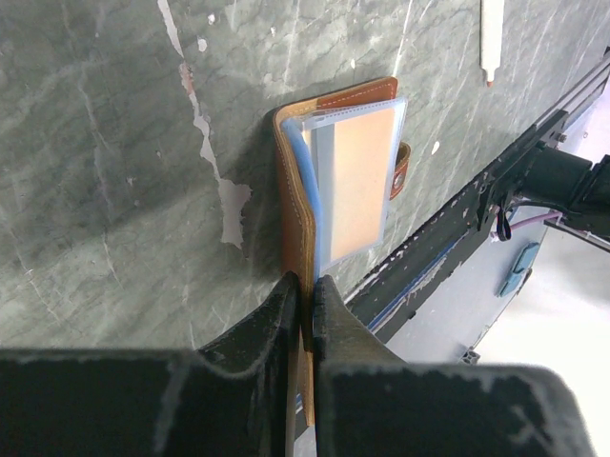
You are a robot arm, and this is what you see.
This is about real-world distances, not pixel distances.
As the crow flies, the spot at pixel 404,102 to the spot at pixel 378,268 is 6.0 inches.
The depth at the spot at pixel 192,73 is 5.6 inches.
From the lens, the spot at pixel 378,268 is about 12.6 inches away.
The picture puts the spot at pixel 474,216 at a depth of 17.0 inches.
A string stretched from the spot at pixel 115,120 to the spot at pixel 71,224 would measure 1.4 inches.
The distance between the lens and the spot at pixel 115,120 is 5.2 inches.
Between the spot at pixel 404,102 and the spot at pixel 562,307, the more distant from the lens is the spot at pixel 562,307.
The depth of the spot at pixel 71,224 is 5.4 inches.
